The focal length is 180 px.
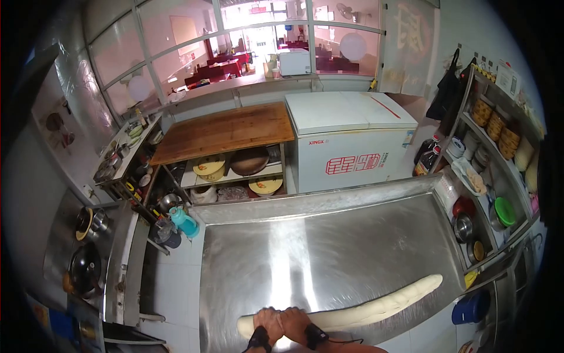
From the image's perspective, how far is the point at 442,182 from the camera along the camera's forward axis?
1.28 m

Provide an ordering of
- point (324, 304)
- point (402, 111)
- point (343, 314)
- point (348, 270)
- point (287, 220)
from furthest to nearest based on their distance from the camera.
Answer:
point (402, 111)
point (287, 220)
point (348, 270)
point (324, 304)
point (343, 314)

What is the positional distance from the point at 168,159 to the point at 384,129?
172.2cm

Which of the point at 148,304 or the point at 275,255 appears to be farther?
the point at 148,304

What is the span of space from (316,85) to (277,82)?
0.37 m

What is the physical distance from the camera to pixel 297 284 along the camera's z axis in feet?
1.89

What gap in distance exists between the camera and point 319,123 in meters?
1.17

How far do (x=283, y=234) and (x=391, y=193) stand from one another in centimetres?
51.5

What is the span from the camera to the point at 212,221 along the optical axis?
2.450ft

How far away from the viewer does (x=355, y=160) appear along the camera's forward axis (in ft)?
4.60

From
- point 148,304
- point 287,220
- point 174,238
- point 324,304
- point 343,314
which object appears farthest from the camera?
point 174,238

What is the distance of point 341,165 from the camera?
142.3 cm

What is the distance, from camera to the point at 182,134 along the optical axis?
1427 millimetres

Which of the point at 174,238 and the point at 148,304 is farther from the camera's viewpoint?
the point at 174,238

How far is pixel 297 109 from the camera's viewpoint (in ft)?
4.17

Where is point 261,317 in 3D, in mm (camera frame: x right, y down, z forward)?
(-45, 424, 443)

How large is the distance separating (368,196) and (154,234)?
1.68 m

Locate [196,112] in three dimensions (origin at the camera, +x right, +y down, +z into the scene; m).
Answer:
(-0.799, -0.690, 1.593)

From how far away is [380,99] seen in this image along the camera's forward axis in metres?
1.36

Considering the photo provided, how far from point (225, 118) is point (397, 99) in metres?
2.05

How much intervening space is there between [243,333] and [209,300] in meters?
0.21

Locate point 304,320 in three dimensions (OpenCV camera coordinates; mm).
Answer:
(89, 431, 432)

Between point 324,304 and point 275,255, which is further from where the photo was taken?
point 275,255
